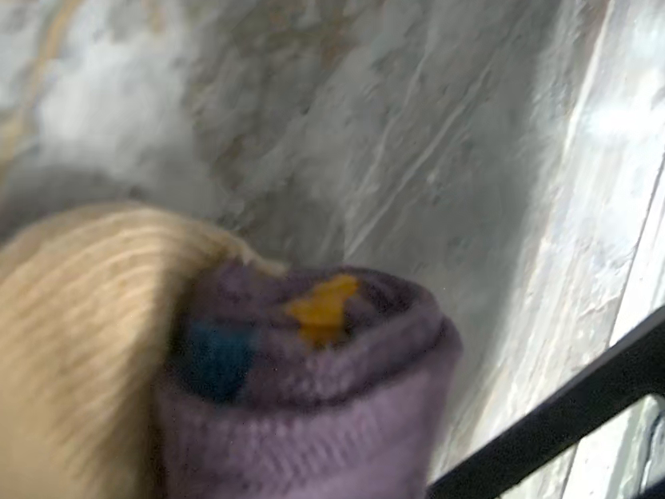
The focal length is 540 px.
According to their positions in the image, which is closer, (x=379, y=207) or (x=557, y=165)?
(x=379, y=207)

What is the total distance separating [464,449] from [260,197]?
10.2cm

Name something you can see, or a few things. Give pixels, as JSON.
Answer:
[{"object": "purple sock", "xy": [282, 466]}]

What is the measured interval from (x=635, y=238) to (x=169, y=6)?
0.723 ft

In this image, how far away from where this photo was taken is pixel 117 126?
0.066 metres

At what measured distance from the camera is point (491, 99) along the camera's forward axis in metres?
0.129

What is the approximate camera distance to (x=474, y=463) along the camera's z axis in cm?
12.4

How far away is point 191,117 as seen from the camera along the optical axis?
0.073 m

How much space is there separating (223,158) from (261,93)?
0.037ft

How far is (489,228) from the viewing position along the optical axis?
0.457 ft

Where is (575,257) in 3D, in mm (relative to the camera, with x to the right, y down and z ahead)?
(81, 3, 185)

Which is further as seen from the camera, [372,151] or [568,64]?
[568,64]

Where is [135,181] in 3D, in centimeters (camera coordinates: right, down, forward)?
(-2.6, -0.8, 6.9)

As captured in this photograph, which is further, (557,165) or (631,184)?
(631,184)

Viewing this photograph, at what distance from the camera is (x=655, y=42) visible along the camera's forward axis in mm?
205

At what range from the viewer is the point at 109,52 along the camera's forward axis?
0.210ft

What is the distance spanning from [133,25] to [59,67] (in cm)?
1.1

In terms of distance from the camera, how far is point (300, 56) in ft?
0.279
